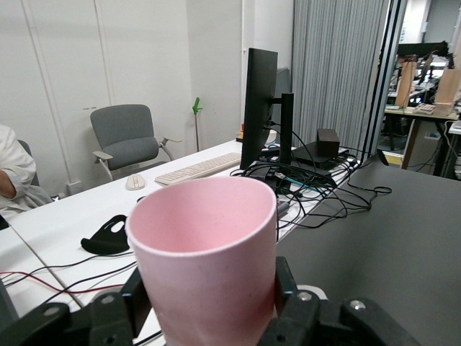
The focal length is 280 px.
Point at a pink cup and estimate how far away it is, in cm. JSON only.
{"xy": [202, 233], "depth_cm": 16.4}
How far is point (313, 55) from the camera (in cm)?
235.8
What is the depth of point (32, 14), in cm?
161.0
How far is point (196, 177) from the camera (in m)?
1.085
